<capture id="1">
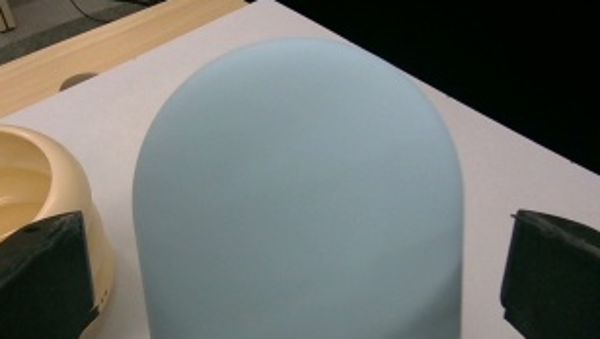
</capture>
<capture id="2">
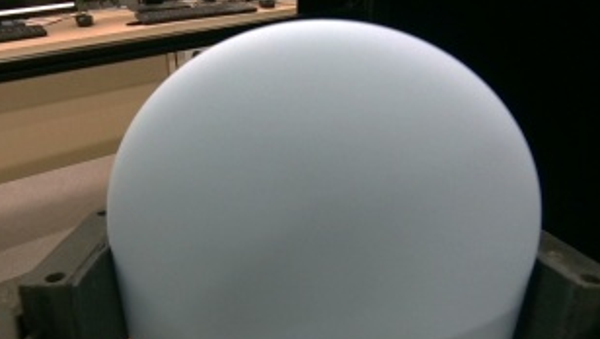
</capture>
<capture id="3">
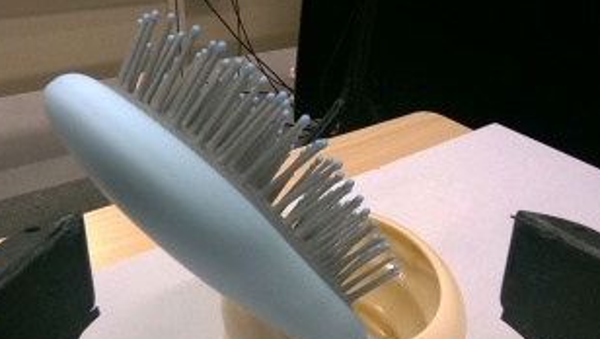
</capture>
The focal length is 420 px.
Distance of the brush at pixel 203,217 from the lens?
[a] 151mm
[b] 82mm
b
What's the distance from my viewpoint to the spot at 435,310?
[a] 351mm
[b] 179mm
b
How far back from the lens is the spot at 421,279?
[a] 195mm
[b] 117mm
a
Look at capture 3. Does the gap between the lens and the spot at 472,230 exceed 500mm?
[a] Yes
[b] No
b
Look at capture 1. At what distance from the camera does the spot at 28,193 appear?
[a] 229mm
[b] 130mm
a
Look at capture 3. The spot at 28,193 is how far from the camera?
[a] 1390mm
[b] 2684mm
a
